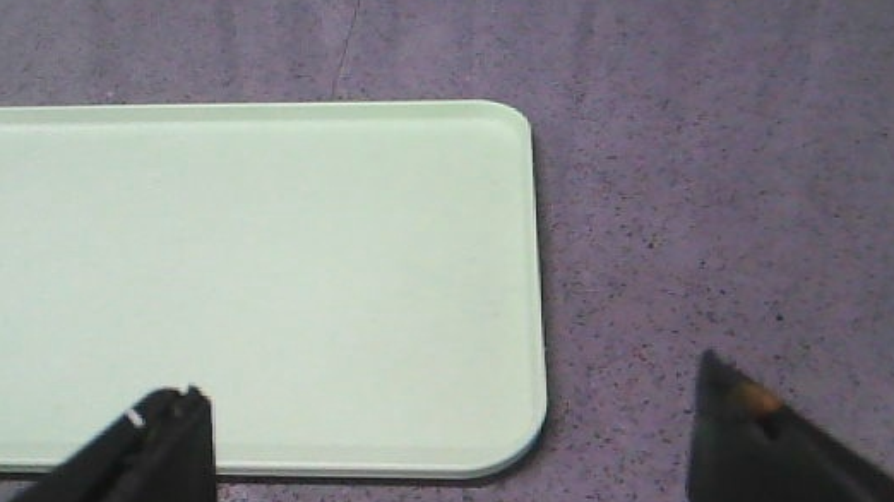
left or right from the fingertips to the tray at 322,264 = Left.
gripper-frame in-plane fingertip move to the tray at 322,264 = Left by 6cm, down by 10cm.
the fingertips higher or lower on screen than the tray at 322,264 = Lower.
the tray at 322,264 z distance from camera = 42cm.
